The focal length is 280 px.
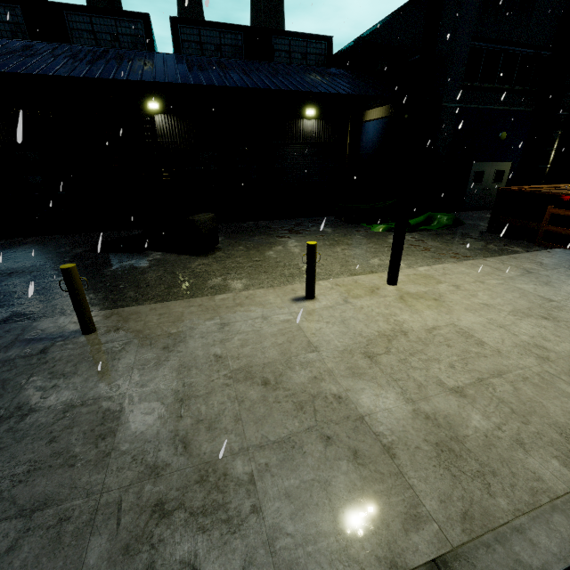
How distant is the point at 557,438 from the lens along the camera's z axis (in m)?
2.94

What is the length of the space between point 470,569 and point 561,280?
739 cm

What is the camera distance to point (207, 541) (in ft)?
7.11

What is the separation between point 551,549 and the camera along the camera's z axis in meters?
2.09

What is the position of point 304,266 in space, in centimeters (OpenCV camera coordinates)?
(55, -52, 814)

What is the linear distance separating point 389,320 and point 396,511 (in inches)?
126

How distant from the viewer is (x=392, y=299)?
5871 millimetres

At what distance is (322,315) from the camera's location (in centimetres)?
529

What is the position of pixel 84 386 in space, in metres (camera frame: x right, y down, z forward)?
(-2.59, 1.31, 3.68)

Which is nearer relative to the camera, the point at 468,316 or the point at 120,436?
the point at 120,436

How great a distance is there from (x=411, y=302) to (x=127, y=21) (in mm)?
22680

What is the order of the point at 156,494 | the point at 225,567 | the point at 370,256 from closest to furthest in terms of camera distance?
1. the point at 225,567
2. the point at 156,494
3. the point at 370,256

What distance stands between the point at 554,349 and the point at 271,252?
281 inches

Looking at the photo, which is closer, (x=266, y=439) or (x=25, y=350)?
(x=266, y=439)

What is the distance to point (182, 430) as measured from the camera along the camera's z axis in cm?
306

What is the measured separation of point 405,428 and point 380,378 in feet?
2.50

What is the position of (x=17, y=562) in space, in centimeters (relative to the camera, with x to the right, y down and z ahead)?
(-194, 201, 206)

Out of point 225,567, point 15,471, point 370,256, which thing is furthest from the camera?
point 370,256

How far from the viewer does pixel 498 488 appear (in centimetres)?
250

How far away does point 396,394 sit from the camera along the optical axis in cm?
350

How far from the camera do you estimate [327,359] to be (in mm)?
4137

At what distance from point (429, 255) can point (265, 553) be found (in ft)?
29.2

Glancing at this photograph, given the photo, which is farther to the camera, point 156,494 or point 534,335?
point 534,335
